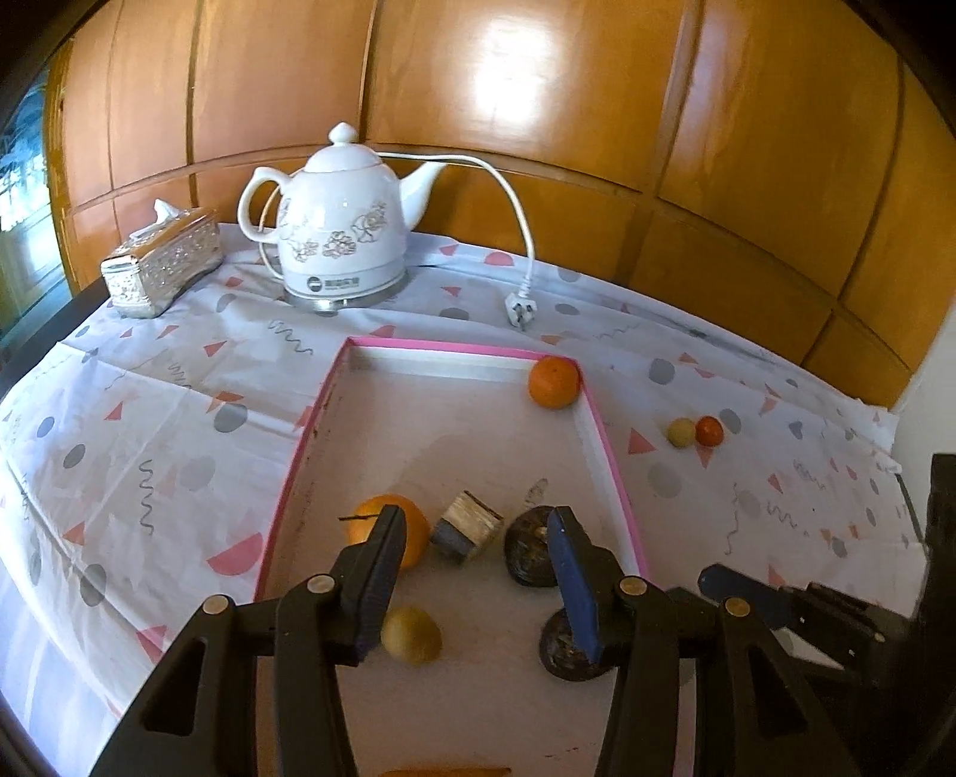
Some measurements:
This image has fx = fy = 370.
Tell me the move, in the camera's own directions (left/right, up/down, forward/back), that brings the yellowish fruit located at 410,632 to where the orange located at 552,379 is.
Answer:
84 millimeters to the right, 118 millimeters up, 130 millimeters forward
If someone slid the yellowish fruit located at 410,632 over to the white kettle, would it travel up or down in the frame?
Answer:
up
If the red tomato located at 708,430 is your reference, is the white kettle up or down in this image?
Answer:
up
Versus the red tomato located at 708,430, is the yellowish fruit located at 410,632 further right or further left in the image?
Answer:
left
The red tomato located at 708,430 doesn't move. Which way, right or left, does the white kettle need to travel in the image to reach it?
Answer:
right
Is the width of the orange located at 552,379 shorter than 20 millimeters?
Answer:
no
